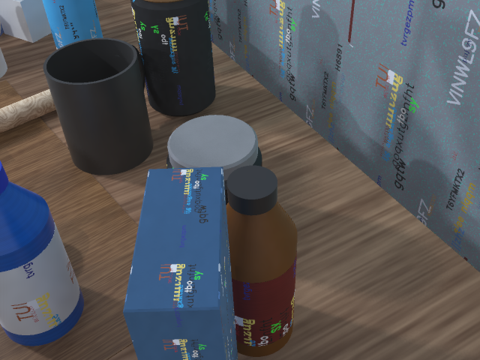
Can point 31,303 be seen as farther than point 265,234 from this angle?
Yes

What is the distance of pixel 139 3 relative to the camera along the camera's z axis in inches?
21.37

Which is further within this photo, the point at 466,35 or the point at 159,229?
the point at 466,35

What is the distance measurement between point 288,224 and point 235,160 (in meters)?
0.097

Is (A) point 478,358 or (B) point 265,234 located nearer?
(B) point 265,234

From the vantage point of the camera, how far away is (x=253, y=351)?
1.282ft

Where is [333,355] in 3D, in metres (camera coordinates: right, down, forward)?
(0.068, 0.129, 0.394)

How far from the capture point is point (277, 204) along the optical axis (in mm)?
330

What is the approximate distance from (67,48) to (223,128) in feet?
0.662

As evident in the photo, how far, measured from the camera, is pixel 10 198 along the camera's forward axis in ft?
1.127

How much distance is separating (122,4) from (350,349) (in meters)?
0.679

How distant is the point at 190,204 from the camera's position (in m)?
0.254

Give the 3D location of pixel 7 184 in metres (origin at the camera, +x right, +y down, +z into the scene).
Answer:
(-0.150, 0.003, 0.347)

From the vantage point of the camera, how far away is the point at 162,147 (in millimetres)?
585

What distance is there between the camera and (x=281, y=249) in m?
0.330

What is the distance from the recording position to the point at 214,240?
236 mm

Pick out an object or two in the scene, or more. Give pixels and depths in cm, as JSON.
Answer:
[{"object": "box", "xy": [182, 269], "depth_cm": 22.5}, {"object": "bottle", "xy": [260, 262], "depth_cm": 32.6}]

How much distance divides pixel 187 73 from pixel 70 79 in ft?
0.400
